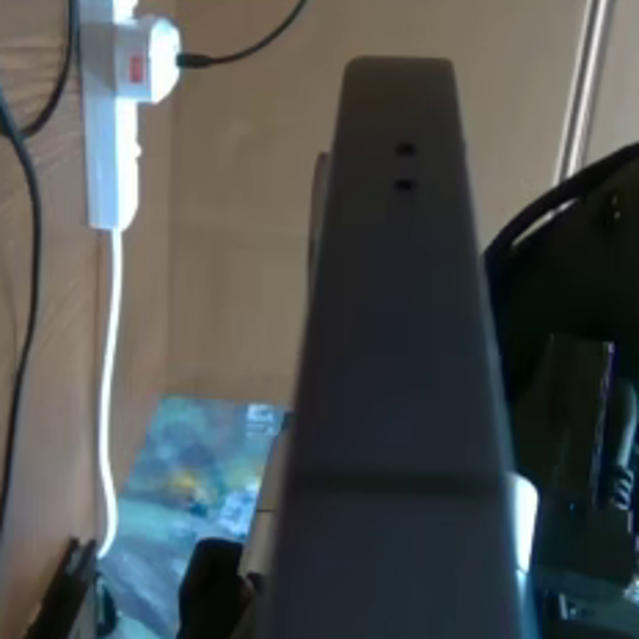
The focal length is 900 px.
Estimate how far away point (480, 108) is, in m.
0.942
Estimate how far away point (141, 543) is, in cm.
115.5
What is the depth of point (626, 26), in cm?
91.4
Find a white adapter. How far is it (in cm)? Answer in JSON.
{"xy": [130, 45], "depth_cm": 57.1}
